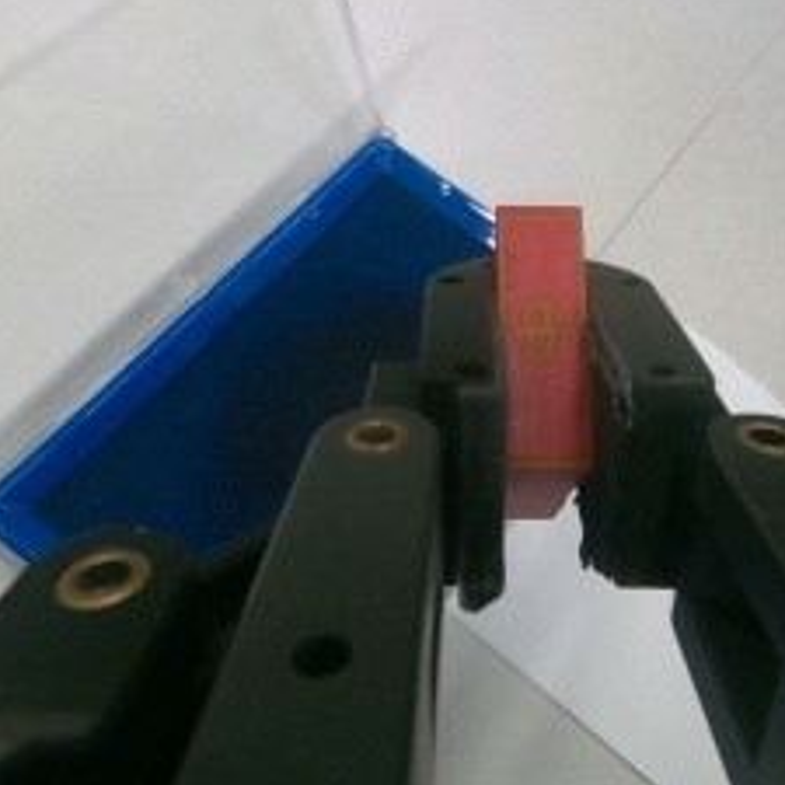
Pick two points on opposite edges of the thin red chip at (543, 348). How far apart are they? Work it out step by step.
Real size ≈ 4.6 cm
Edges: (538, 206), (550, 519)
Size in pixels = √((550 − 538)² + (519 − 206)²) = 313 px
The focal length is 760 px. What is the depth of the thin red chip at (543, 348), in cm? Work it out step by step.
Depth = focal length × real size ÷ size in pixels = 760 × 4.6 ÷ 313 = 11.2 cm
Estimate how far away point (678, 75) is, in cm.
25.4
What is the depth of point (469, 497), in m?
0.09
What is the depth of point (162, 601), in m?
0.06
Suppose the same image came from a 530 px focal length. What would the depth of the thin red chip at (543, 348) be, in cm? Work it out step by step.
Depth = focal length × real size ÷ size in pixels = 530 × 4.6 ÷ 313 = 7.8 cm
